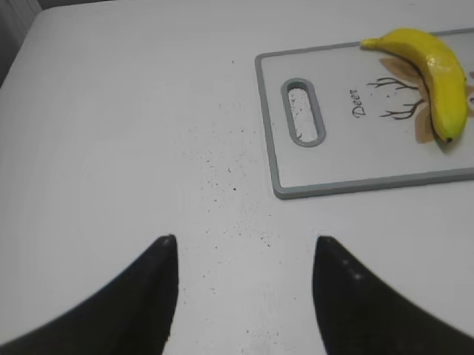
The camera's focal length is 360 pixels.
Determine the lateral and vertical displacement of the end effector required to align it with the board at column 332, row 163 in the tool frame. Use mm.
97 millimetres to the right, then 60 millimetres down
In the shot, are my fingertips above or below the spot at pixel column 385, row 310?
above
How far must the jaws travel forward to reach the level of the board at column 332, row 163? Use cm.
26 centimetres
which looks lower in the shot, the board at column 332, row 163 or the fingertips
the fingertips
